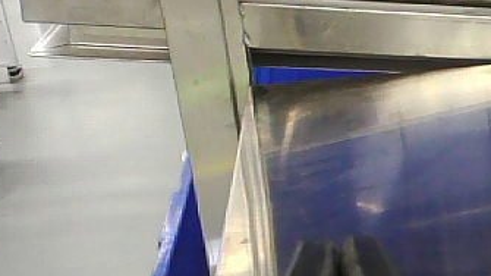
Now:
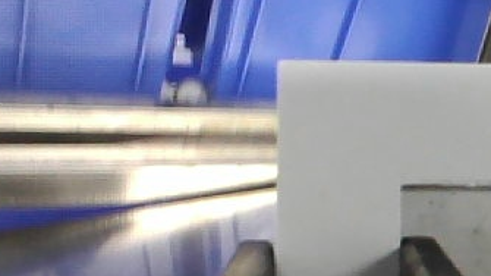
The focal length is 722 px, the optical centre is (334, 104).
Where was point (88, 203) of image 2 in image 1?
[447, 57]
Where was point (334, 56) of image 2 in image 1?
out of view
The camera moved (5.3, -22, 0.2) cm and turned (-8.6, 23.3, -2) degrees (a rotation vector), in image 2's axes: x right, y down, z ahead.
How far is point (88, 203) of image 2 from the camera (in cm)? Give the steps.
In image 1: (447, 57)
Lens distortion: small
With the camera's turn undone = (447, 57) rotated by (8.6, -23.3, 2) degrees = (151, -58)
Shift in y = -58 - 203 = -261 px
Pixels from centre = -58 - 104 = -162 px
Depth = (focal length · move down - pixels from centre · move ahead) / shift = (722 · (-22) - (-162) · 0.2) / (-261) = (-15884 - (-32.4)) / (-261) = -15851.6 / (-261) = 60.7 cm
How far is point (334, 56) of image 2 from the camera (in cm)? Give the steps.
In image 1: out of view, so can't triangulate
Depth ≈ 74.1 cm
